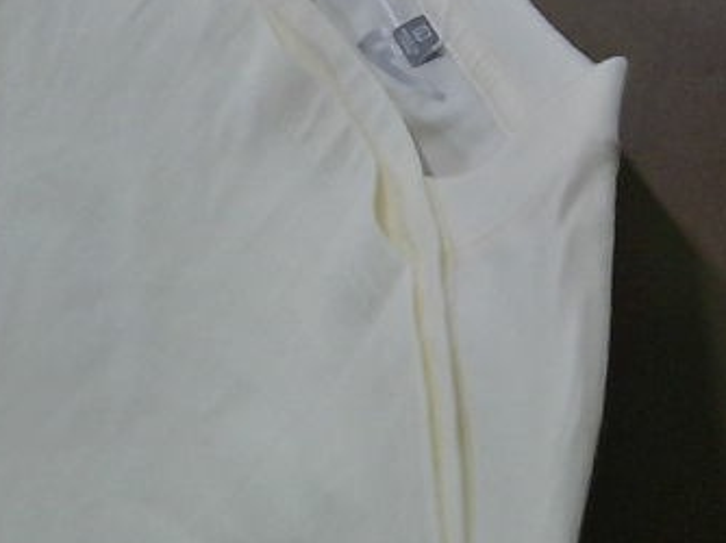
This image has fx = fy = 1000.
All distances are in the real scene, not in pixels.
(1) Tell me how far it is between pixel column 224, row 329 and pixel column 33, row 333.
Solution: Roughly 8.2cm in a straight line.
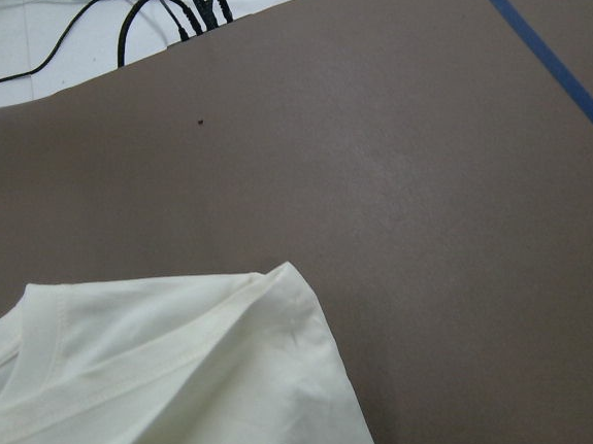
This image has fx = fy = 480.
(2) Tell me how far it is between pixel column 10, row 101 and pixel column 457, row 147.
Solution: Roughly 47.1cm in a straight line.
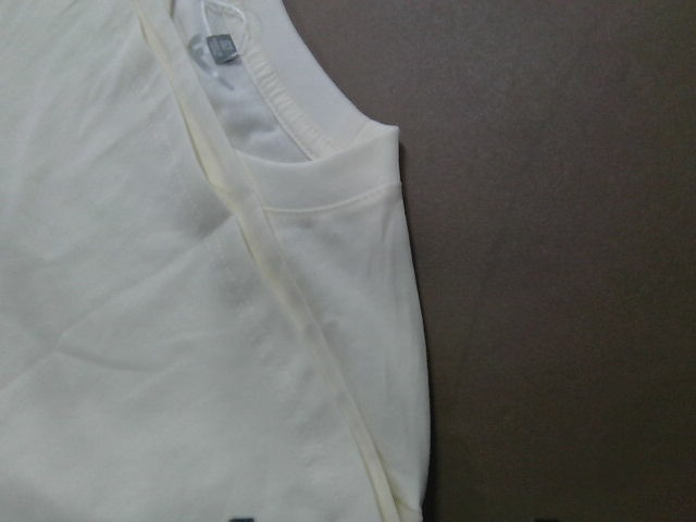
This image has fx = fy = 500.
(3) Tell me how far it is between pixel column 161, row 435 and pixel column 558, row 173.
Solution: Roughly 18.7cm in a straight line.
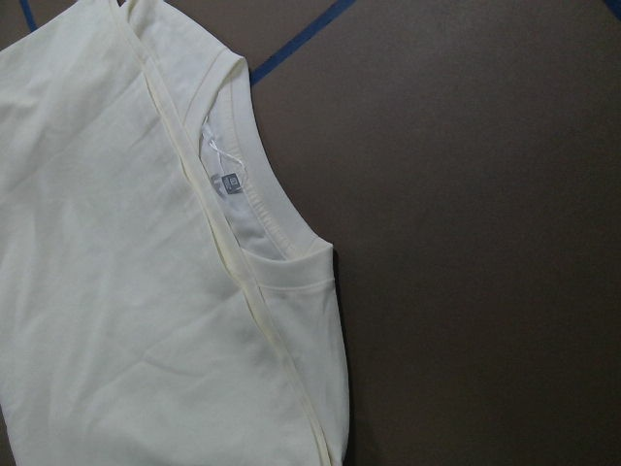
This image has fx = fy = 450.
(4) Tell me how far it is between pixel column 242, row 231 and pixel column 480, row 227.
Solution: Roughly 16.3cm in a straight line.
